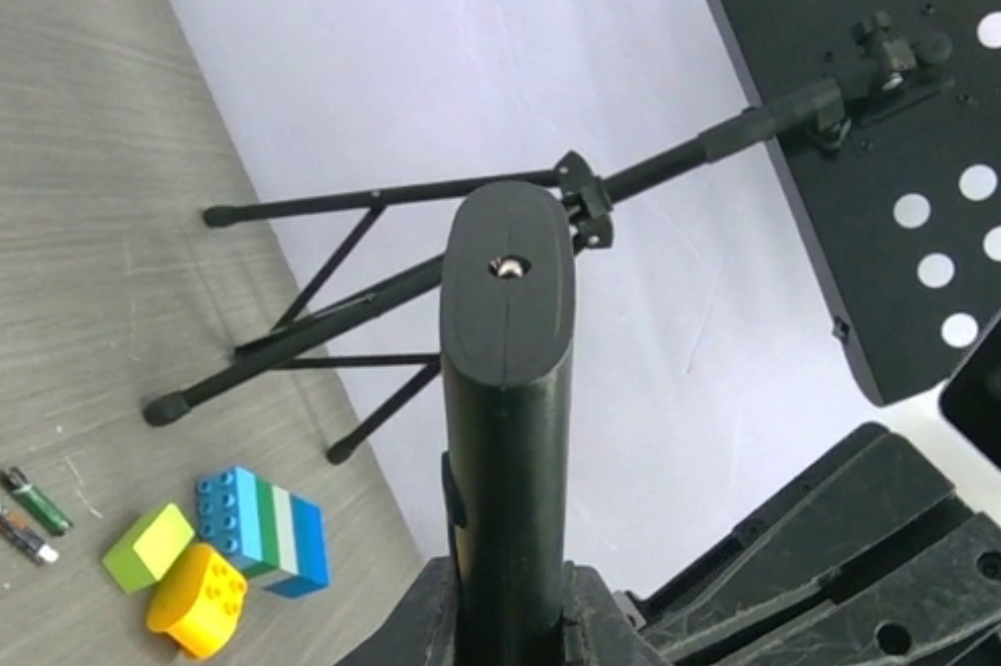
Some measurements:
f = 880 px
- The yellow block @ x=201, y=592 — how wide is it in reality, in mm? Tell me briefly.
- The yellow block @ x=201, y=592 has a width of 49 millimetres.
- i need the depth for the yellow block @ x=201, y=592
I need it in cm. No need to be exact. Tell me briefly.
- Looking through the camera, the yellow block @ x=201, y=592 is about 49 centimetres away.
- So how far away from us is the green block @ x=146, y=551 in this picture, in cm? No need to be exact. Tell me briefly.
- From the lens, the green block @ x=146, y=551 is about 48 centimetres away.
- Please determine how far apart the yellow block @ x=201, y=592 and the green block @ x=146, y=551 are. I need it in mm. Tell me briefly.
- Measured in 3D, the distance from the yellow block @ x=201, y=592 to the green block @ x=146, y=551 is 37 millimetres.
